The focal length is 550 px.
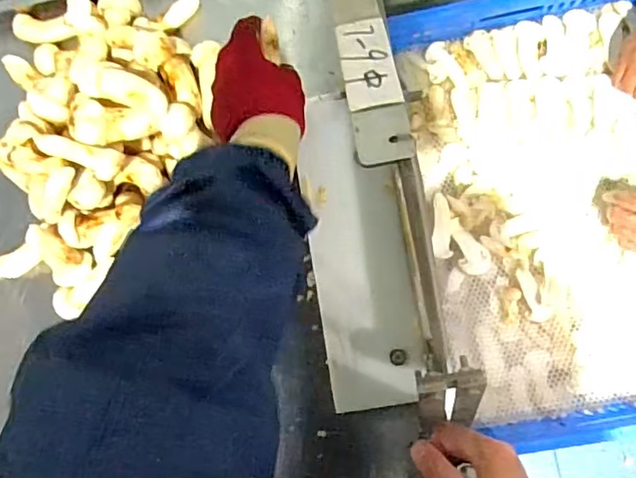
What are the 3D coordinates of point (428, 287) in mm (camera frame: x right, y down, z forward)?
(78, 34, 389)

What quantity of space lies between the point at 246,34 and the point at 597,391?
638 mm

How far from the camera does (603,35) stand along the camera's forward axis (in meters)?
0.779

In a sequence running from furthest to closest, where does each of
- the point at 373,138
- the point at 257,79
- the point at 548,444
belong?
1. the point at 548,444
2. the point at 257,79
3. the point at 373,138

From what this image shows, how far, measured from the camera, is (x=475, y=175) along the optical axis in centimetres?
78.2

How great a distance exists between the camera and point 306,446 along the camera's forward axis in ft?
1.836

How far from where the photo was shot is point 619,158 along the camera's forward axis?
30.39 inches

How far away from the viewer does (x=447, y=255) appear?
761 mm

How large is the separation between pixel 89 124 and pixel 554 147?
23.97 inches

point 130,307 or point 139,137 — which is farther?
point 139,137

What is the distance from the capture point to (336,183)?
56.2cm

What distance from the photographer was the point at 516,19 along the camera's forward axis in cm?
78.9

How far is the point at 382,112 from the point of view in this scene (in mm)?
298

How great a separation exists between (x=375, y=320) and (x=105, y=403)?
1.098 feet

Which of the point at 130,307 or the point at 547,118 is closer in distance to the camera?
the point at 130,307

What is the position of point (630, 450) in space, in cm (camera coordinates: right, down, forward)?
(68.8, 46.6, 122.0)

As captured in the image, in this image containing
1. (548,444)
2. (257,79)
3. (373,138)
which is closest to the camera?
(373,138)

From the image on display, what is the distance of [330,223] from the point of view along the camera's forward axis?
0.557 meters

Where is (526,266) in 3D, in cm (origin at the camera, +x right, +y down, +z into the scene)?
(28.7, 3.8, 76.1)

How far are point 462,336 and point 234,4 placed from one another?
20.33 inches

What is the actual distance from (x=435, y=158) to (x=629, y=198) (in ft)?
0.824

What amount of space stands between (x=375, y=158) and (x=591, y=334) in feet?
1.978

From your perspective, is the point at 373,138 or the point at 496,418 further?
the point at 496,418
